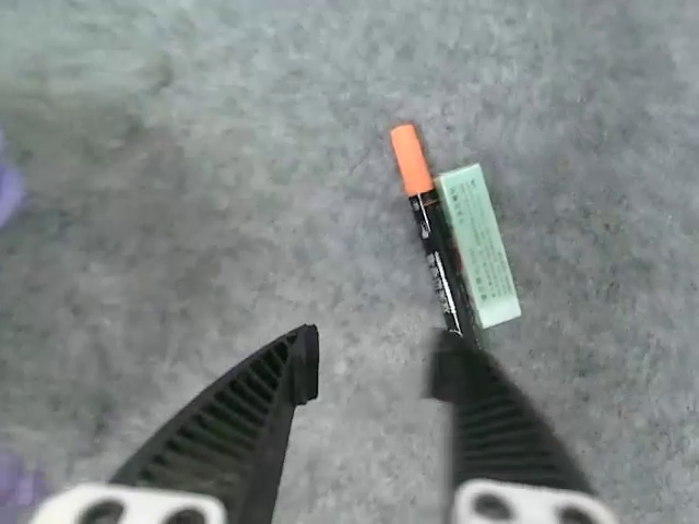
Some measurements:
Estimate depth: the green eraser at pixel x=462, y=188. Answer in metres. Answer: I'd say 0.197 m.
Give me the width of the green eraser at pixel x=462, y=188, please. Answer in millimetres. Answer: That'd be about 18 mm.
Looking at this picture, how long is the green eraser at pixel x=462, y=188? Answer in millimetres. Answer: Roughly 65 mm at its longest.
